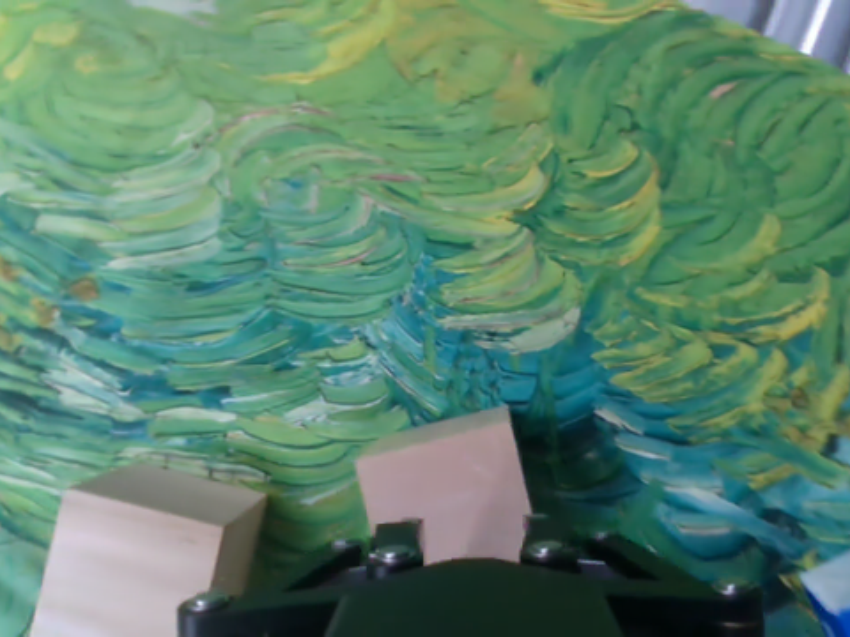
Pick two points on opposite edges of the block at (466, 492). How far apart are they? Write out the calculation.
Real size ≈ 5.7 cm
Edge pixels: (369, 515), (522, 480)
Size in pixels = √((522 - 369)² + (515 - 480)²) = 157 px
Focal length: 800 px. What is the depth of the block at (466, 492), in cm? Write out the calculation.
Distance = focal length × real size / size in pixels = 800 × 5.7 / 157 = 29.0 cm
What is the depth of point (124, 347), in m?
0.35
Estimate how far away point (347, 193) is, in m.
0.35
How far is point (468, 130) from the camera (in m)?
0.35
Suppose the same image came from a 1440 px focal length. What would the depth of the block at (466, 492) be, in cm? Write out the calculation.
Distance = focal length × real size / size in pixels = 1440 × 5.7 / 157 = 52.3 cm
